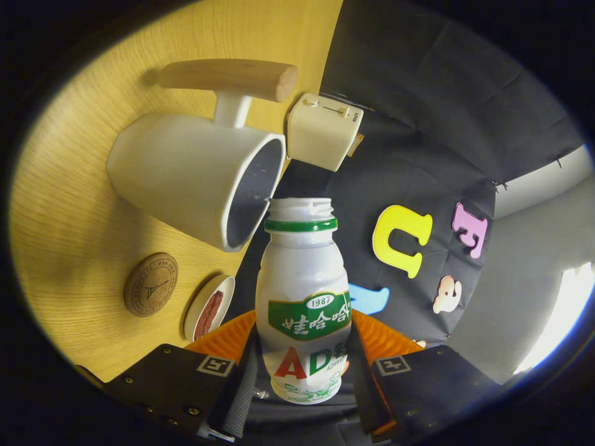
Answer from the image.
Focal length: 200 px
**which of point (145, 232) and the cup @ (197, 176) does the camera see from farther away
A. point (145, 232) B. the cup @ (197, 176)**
A

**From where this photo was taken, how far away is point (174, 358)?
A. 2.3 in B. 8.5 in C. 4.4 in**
A

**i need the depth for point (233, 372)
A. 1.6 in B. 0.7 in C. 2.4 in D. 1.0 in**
C

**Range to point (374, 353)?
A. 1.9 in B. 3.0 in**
B

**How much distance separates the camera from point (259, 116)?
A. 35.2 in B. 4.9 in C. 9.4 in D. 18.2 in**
C

